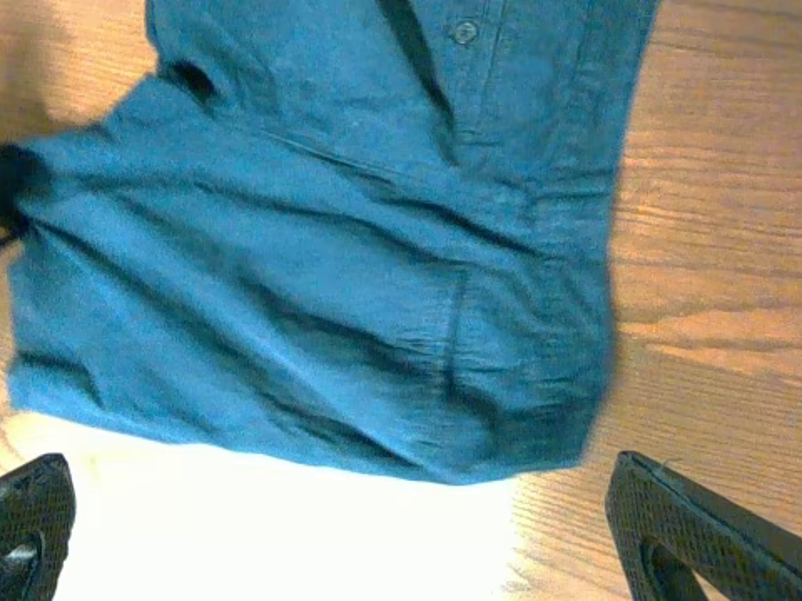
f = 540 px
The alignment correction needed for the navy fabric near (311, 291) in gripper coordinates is 2cm left and 10cm down.
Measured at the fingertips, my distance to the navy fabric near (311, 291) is 32cm.
